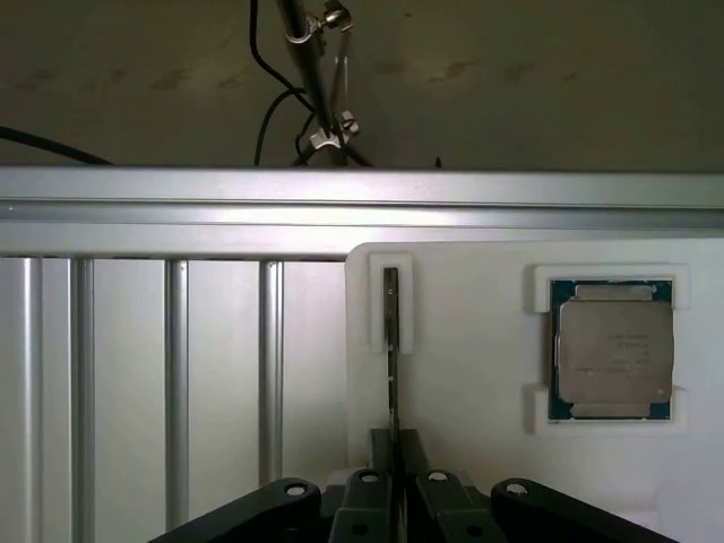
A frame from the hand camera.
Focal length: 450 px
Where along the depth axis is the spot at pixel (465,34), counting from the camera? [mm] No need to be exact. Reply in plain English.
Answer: The camera is separated from the spot at pixel (465,34) by 1036 mm.
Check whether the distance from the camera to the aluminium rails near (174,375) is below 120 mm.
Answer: No
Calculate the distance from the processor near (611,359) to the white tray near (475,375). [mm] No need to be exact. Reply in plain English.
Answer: The white tray near (475,375) lies at a distance from the processor near (611,359) of about 49 mm.
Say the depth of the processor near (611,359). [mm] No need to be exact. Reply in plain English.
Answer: From the lens, the processor near (611,359) is about 162 mm away.
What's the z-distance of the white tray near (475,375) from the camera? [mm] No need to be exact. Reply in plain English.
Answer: Seen from the camera, the white tray near (475,375) lies at a depth of 175 mm.
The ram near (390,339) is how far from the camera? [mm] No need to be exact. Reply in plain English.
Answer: The camera is separated from the ram near (390,339) by 153 mm.
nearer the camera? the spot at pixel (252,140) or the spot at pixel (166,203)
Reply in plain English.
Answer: From the camera's viewpoint, the closer of the spot at pixel (252,140) and the spot at pixel (166,203) is the spot at pixel (166,203).
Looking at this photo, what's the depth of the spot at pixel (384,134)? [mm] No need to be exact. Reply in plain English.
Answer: From where the picture was taken, the spot at pixel (384,134) is about 1027 mm away.
